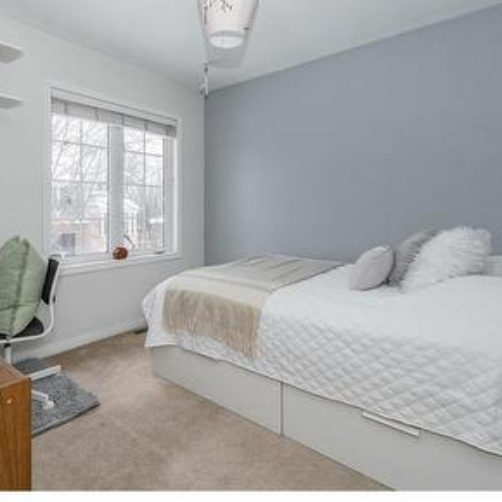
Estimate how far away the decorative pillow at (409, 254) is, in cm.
199.0
